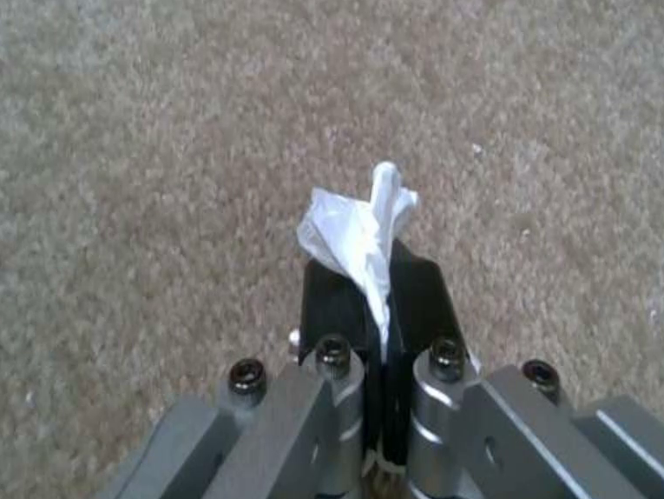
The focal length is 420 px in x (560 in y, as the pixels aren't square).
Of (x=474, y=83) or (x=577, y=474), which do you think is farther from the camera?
(x=474, y=83)

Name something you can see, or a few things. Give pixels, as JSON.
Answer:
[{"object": "white scrap", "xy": [358, 234]}]

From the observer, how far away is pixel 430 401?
0.09m

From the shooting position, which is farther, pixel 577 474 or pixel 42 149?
pixel 42 149

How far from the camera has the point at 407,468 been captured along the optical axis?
0.10 meters

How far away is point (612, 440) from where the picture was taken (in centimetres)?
7.6

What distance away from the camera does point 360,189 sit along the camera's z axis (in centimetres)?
15.1

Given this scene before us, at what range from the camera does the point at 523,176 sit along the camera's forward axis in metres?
0.16

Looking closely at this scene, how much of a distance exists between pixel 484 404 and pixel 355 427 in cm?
2.9

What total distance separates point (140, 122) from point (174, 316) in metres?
0.06

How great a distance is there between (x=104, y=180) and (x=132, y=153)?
11mm

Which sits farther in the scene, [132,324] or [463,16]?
[463,16]

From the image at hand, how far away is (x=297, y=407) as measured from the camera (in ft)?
0.26

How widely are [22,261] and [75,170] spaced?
0.03m

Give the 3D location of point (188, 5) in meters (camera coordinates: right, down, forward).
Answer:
(-0.058, -0.074, 0.169)

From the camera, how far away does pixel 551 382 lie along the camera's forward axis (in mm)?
89

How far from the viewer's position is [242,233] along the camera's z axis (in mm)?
139

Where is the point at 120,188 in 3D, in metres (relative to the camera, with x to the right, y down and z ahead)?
(-0.069, -0.015, 0.136)
